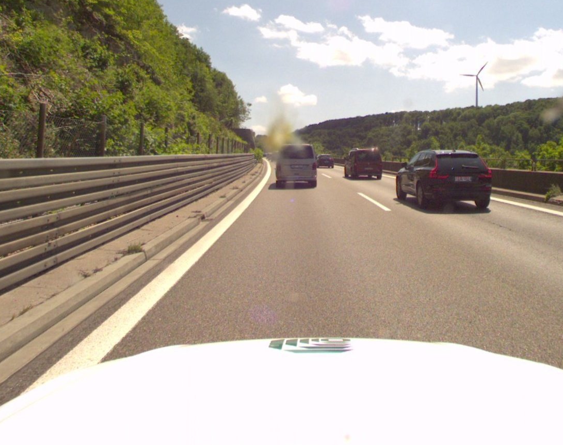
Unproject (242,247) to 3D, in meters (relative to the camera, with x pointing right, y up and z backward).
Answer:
(-0.62, -0.38, -8.42)

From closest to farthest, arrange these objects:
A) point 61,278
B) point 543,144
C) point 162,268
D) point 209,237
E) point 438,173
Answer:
point 61,278 < point 162,268 < point 209,237 < point 438,173 < point 543,144

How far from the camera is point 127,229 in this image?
29.2 ft

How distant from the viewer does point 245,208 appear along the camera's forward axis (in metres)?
14.4

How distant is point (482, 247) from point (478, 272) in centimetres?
181

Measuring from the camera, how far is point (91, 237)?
24.9 feet

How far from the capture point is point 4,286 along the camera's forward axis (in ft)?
17.6

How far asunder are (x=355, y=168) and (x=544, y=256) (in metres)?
21.7

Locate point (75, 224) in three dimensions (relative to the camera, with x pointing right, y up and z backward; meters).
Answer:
(-2.71, 0.00, -6.83)

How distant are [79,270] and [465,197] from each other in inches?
371

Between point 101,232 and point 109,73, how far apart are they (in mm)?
12884

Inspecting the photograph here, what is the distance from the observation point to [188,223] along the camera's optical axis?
34.7 feet

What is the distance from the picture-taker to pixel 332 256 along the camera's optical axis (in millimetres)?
7521

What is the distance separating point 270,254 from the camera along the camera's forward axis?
780cm

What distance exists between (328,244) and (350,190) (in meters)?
12.2

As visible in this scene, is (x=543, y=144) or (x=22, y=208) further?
(x=543, y=144)

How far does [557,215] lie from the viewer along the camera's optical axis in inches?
465

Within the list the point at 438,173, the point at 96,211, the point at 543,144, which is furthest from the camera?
the point at 543,144

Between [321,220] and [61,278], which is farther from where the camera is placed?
[321,220]

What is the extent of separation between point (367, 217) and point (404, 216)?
88 centimetres

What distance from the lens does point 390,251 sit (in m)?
7.81

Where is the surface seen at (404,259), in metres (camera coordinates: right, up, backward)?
(1.76, -0.50, -7.15)

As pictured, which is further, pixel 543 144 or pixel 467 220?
pixel 543 144
